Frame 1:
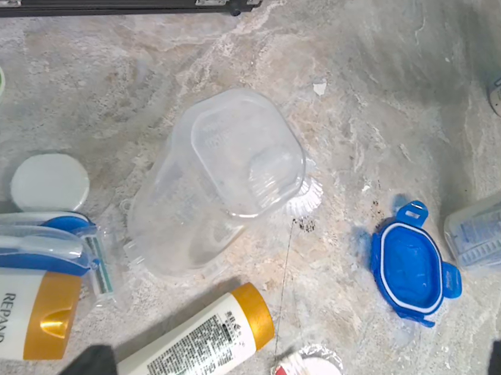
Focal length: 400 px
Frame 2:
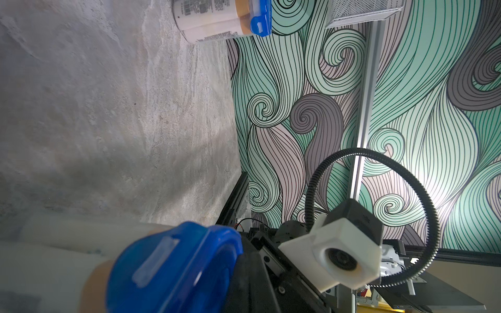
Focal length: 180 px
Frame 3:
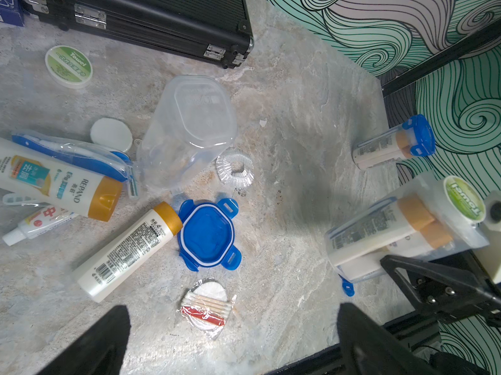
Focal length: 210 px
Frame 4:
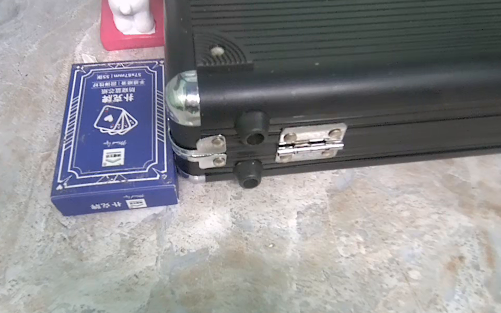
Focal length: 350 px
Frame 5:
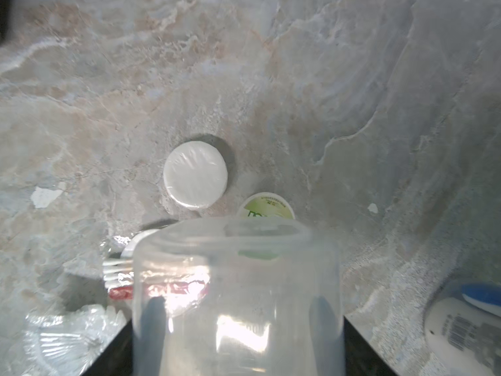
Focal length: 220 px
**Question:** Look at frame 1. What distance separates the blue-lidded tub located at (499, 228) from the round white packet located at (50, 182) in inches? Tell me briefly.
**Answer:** About 15.0 in apart.

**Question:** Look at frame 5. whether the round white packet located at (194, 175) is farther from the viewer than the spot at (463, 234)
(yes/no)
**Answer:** No.

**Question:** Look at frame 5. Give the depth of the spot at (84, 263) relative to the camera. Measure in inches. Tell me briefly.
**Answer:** About 6.1 in from the camera.

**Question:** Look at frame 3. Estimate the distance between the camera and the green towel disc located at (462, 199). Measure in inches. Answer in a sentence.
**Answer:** That's 8.6 in.

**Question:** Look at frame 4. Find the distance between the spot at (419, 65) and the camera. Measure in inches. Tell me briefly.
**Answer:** Close to 6.4 in.

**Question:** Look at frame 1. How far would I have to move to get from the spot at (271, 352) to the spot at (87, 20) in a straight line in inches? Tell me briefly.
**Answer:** ~11.7 in

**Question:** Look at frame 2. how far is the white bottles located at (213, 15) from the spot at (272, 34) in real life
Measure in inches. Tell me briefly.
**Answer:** Around 13.4 in.

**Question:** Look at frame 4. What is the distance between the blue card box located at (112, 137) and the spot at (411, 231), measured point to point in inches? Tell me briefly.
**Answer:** ~6.6 in

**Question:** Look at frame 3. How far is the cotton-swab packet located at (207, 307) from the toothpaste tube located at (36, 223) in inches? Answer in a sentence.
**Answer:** They're about 8.4 in apart.

